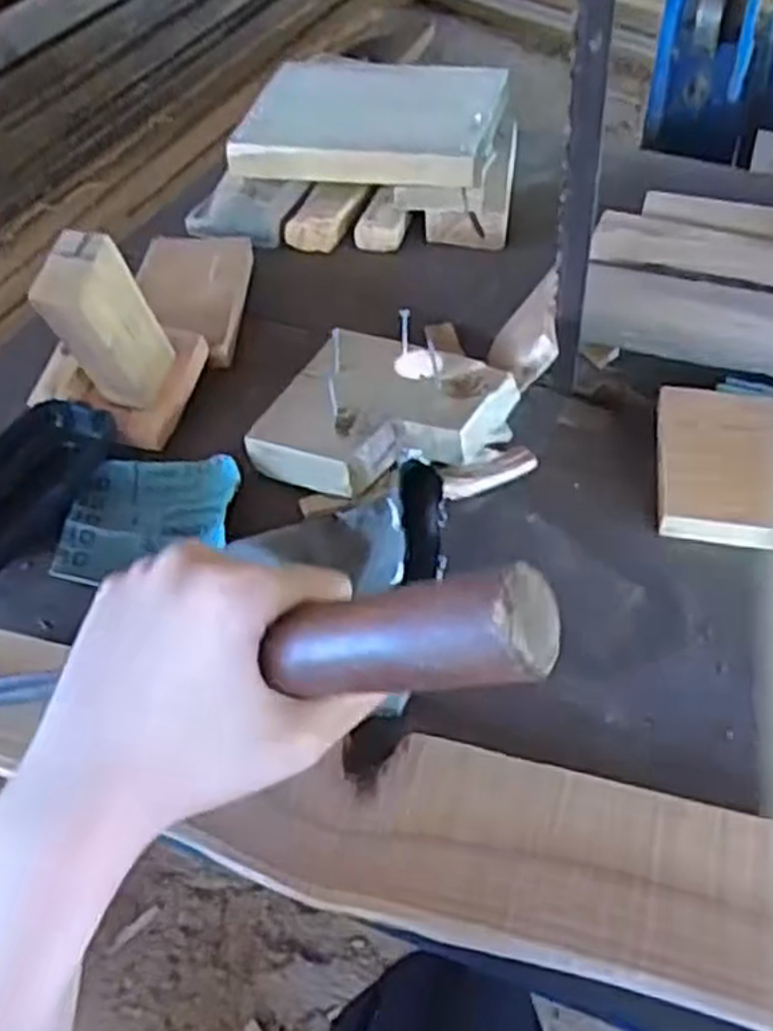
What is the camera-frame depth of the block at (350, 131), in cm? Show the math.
Edges: (240, 121), (496, 133)
Real size across the view ≈ 18.2 cm
Size in the image = sqrt((496 - 240)^2 + (133 - 121)^2) = 256 px
Focal length ≈ 920 px
Distance from the camera = focal length * real size / size in the image = 920 * 18.2 / 256 = 65.4 cm
